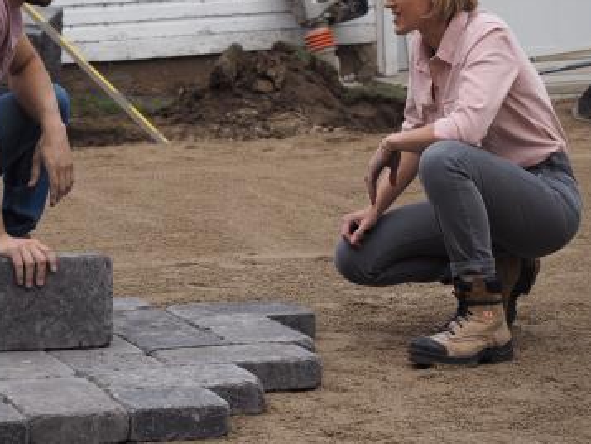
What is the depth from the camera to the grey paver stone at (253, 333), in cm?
751.7
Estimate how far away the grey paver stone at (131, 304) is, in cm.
819.6
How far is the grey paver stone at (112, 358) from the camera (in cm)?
700.3
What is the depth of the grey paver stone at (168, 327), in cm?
750.9
